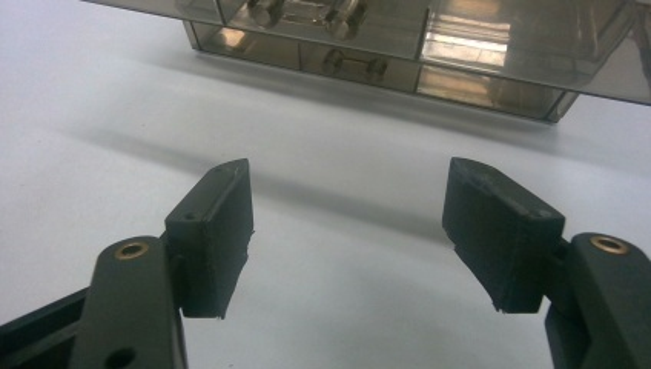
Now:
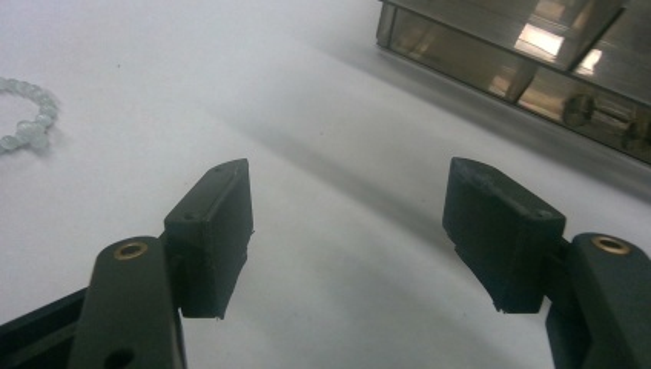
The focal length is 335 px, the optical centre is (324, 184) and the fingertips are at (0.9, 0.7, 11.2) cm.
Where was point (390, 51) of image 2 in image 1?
[207, 53]
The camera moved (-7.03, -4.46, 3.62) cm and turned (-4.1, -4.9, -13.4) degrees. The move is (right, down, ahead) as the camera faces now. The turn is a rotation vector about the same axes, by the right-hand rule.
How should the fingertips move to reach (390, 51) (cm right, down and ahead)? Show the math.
In image 1: (207, 53)
Lens distortion: small
Without the rotation = (207, 53) rotated by (4.1, 4.9, 13.4) degrees = (271, 7)
Disparity in x = 271 - 390 = -119 px
Pixels from centre = 271 - 324 = -53 px
Depth = (focal length · move right - pixels from centre · move ahead) / disparity = (335 · (-7.03) - (-53) · 3.62) / (-119) = (-2355.05 - (-191.86)) / (-119) = -2163.19 / (-119) = 18.2 cm
Right of the camera = (x - centre x) · depth / focal length = (390 - 324) · 18.2 / 335 = 3.6 cm
Down from the camera = (y - centre y) · depth / focal length = (51 - 184) · 18.2 / 335 = -7.2 cm
From the fingertips = (right, down, depth) - fingertips = (3.6, -7.2, 18.2) - (0.9, 0.7, 11.2) = (2.7, -7.9, 7.0) cm
Between the fingers? no
